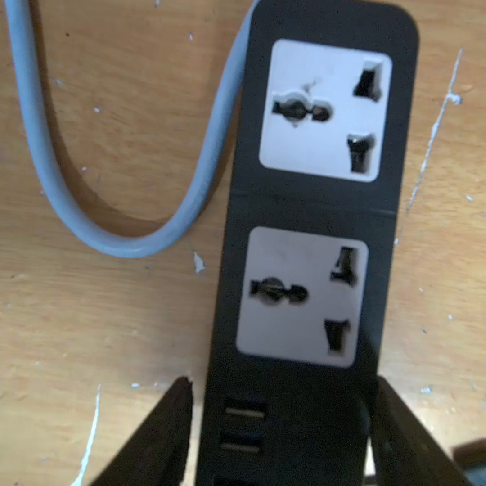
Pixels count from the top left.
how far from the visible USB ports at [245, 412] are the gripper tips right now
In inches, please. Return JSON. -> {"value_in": 0.6}
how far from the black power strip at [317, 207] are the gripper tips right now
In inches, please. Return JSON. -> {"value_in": 2.2}
